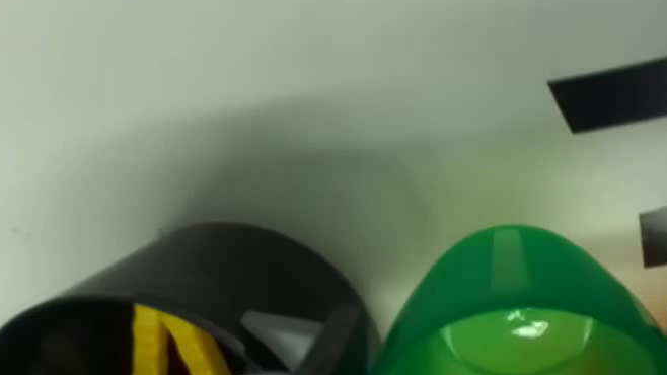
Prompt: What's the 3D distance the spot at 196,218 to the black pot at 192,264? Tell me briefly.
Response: ~6.3 cm

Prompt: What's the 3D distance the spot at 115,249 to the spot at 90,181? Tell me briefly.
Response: ~2.7 cm

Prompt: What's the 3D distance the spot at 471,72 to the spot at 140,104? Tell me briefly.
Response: ~11.4 cm

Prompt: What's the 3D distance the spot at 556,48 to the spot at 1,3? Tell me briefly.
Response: ~18.6 cm

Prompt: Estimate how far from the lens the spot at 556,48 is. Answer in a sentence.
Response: I'd estimate 22.5 cm.

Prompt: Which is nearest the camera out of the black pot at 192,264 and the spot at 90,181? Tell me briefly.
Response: the black pot at 192,264

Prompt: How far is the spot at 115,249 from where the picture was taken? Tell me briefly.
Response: Estimated at 28.2 cm.

